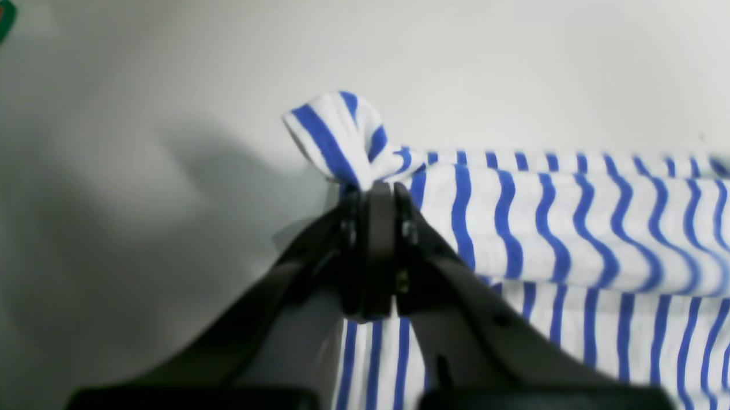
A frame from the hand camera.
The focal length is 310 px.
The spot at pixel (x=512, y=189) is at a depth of 7.5 in.
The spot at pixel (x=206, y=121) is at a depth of 9.4 in.
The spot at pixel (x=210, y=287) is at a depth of 8.5 in.
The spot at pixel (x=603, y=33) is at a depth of 8.1 in.
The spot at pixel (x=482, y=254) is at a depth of 7.1 in.
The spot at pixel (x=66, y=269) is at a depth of 9.0 in.
